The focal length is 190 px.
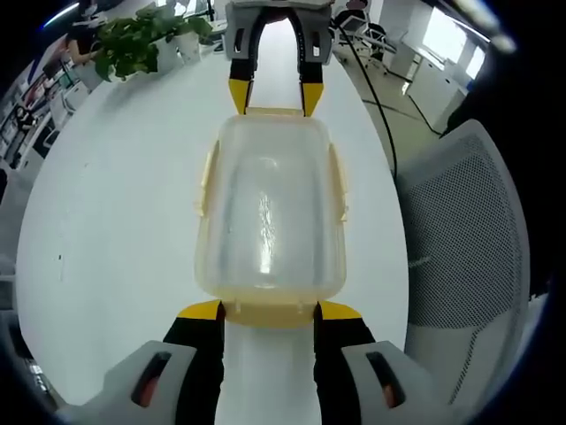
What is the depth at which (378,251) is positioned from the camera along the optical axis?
7.93 inches

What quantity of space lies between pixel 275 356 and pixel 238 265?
10.6 centimetres

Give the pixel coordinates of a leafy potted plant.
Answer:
[141, 40]

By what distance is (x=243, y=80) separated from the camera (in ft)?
0.485

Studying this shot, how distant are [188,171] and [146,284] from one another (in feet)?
0.526

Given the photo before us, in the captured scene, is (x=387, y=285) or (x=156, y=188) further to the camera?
(x=156, y=188)

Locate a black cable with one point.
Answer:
(376,98)

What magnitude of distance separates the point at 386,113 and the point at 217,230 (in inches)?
85.57

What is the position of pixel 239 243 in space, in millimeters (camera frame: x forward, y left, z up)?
(180, 38, -28)

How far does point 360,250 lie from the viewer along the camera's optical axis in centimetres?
20.2

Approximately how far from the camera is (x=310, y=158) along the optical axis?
0.213 m

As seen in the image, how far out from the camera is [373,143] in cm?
27.3

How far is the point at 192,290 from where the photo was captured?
177mm

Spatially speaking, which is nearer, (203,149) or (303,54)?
(303,54)

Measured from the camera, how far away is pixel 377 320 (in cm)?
16.8

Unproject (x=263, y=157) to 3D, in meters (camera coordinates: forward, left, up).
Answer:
(0.210, 0.016, 0.066)

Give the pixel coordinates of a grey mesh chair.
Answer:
(460,239)

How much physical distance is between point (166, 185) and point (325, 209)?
208 millimetres

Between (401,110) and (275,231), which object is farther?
(401,110)

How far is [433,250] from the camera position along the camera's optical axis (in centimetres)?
19.7
